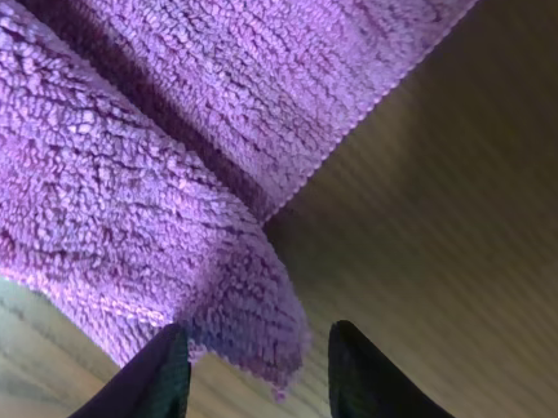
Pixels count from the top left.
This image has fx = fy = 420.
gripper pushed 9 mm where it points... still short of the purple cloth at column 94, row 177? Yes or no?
Yes
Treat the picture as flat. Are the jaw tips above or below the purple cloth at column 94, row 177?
Below
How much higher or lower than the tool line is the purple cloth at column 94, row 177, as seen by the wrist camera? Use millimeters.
Up by 35 mm
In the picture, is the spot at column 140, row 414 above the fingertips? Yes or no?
No
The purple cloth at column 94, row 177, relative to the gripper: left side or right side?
Left
